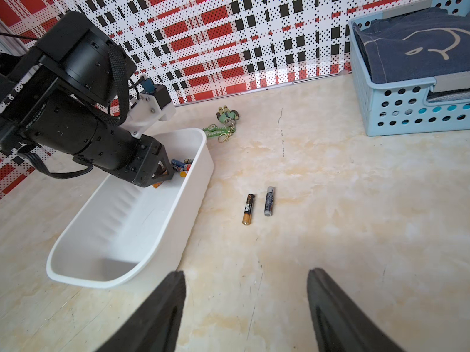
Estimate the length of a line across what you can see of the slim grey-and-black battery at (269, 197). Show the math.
Actual span ~ 4.5 cm
Endpoints: (267, 216), (271, 186)
Span in the image = sqrt((271 - 267)**2 + (216 - 186)**2) = 30 px
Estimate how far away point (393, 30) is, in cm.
33.8
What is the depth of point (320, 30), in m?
0.466
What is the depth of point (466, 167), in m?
0.236
